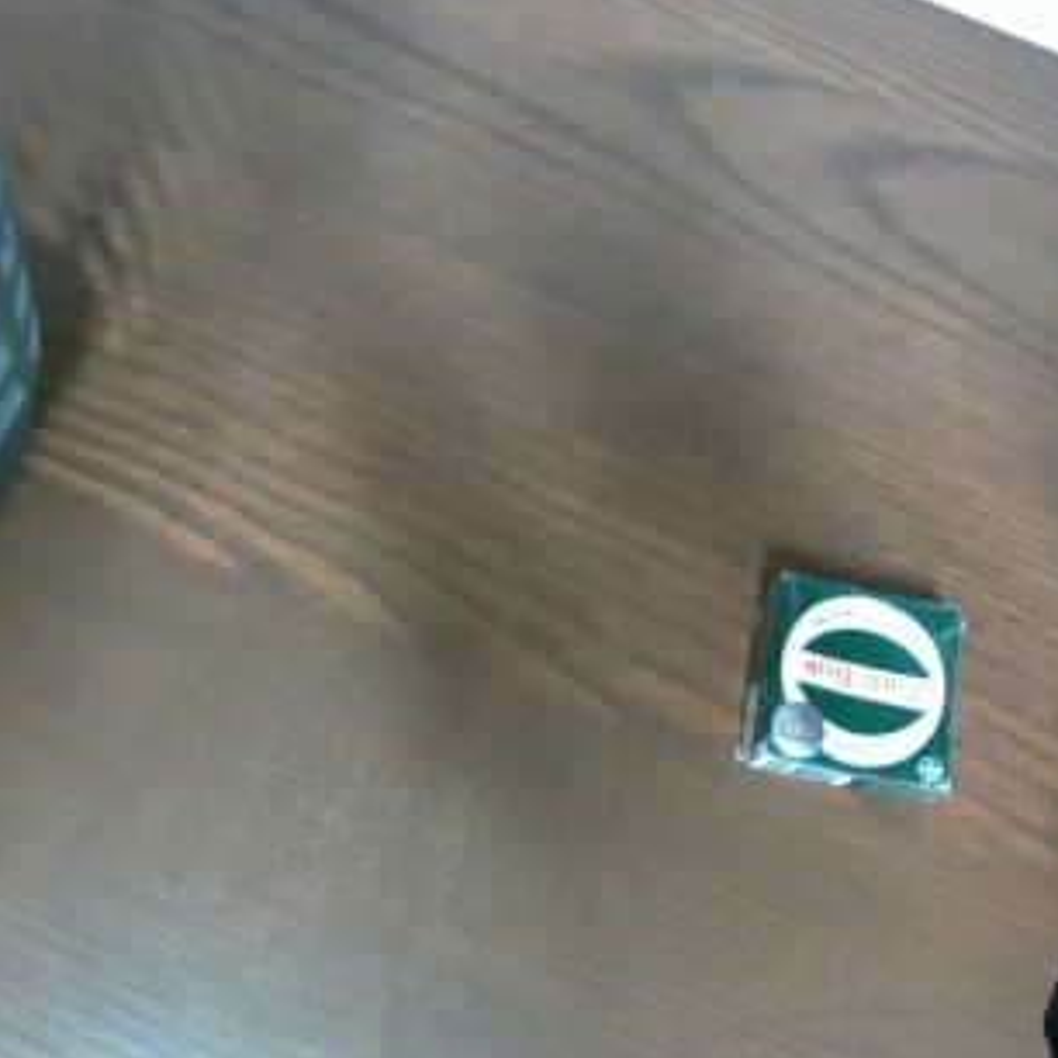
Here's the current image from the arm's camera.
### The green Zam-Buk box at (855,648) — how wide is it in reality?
Approximately 6.7 cm.

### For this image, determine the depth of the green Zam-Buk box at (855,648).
Depth: 36.7 cm.

